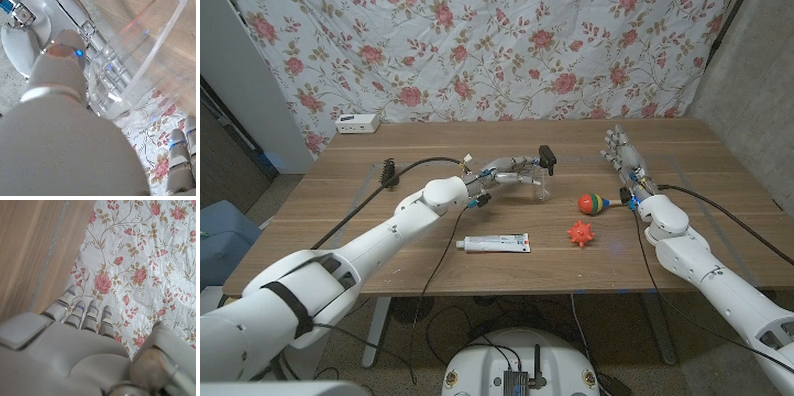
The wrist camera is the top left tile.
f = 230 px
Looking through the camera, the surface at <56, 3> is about 36.2 centimetres away.
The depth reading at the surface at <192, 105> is 49.6 centimetres.
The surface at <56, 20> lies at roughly 36.9 centimetres from the camera.
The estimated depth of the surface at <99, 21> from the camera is 82.9 centimetres.
